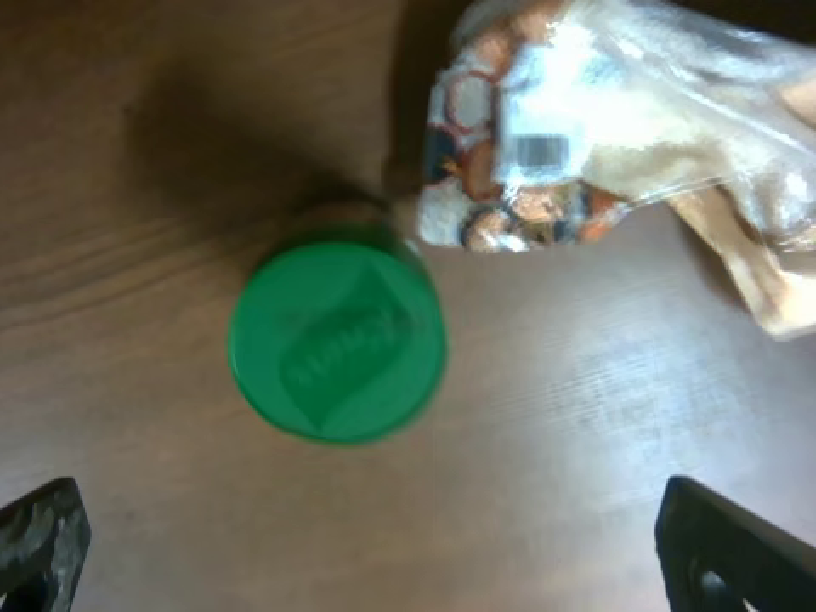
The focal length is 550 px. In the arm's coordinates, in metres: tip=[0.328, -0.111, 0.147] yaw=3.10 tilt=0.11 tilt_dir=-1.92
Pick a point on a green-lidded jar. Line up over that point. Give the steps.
Green-lidded jar: at (337, 328)
Going straight down, the gripper lands at: (368, 345)
Offset right in the image ≈ -0.009 m
Offset up in the image ≈ 0.005 m
Image right, in the arm's axes = (cos(yaw), sin(yaw)) = (cos(3.10), sin(3.10)) = (-0.999, 0.042)
Image up, in the arm's axes = (-sin(yaw), cos(yaw)) = (-0.042, -0.999)
Move = offset right × image right + offset up × image up = -0.009 × (-0.999, 0.042) + 0.005 × (-0.042, -0.999) = (0.009, -0.005) m
New position = tip + move = (0.328, -0.111) + (0.009, -0.005) = (0.337, -0.116) m
Distance to move = √(0.009² + (-0.005)²) = 0.010 m
Lined up to begin with (within 0.02 m)? 0.010 < 0.02, so yes
